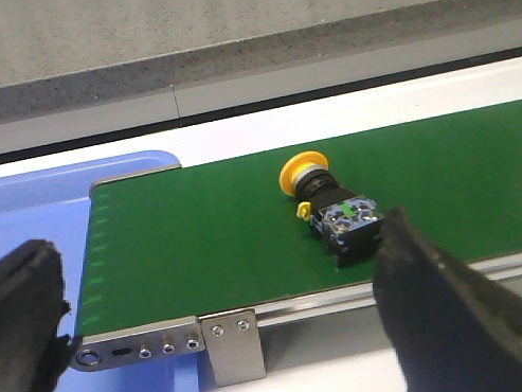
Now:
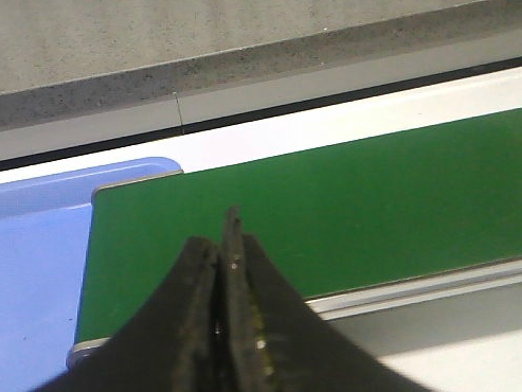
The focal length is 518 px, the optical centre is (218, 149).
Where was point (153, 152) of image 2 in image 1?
[150, 145]
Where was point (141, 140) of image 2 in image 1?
[139, 133]
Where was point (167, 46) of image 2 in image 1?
[164, 38]
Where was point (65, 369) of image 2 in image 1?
hidden
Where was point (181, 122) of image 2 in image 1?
[179, 114]
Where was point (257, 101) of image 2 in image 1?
[255, 93]
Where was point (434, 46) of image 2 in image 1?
[432, 37]
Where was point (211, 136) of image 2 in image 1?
[209, 128]
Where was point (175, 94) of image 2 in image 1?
[172, 87]
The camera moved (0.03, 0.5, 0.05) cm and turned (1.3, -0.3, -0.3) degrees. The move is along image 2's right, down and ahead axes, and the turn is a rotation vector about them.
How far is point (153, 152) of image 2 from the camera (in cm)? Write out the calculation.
Match in image 1: (150, 145)
Lens distortion: small
Corrected for the turn = (150, 145) rotated by (-1.3, 0.3, 0.3) degrees = (153, 156)
Disparity in y = 156 - 152 = 4 px, too small to triangulate
Depth by eye ≈ 60.0 cm
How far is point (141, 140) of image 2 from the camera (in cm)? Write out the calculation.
Match in image 1: (139, 133)
Lens distortion: small
Corrected for the turn = (139, 133) rotated by (-1.3, 0.3, 0.3) degrees = (142, 144)
Disparity in y = 144 - 140 = 4 px, too small to triangulate
Depth by eye ≈ 62.4 cm
